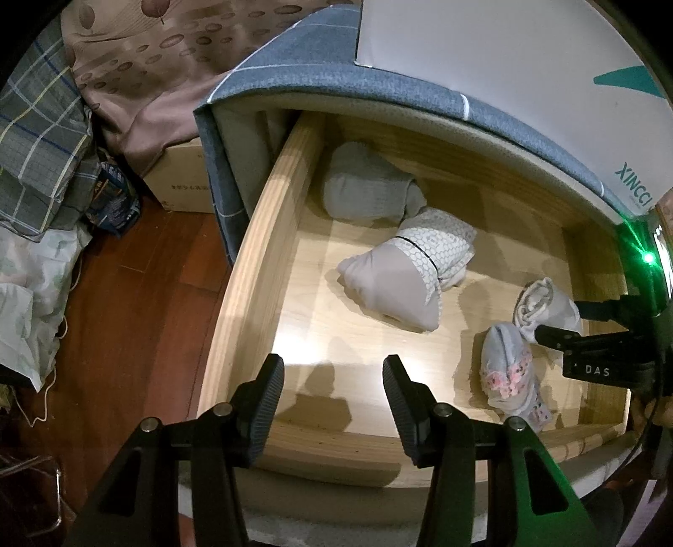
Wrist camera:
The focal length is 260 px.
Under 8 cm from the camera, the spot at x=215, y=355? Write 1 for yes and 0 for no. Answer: 0
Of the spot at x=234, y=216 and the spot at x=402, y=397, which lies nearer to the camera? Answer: The spot at x=402, y=397
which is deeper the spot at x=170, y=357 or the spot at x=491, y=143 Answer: The spot at x=170, y=357
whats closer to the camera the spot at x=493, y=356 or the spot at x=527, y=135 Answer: The spot at x=527, y=135
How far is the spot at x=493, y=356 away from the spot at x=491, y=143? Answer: ~15.4 cm
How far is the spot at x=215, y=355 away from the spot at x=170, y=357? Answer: ~49.5 cm
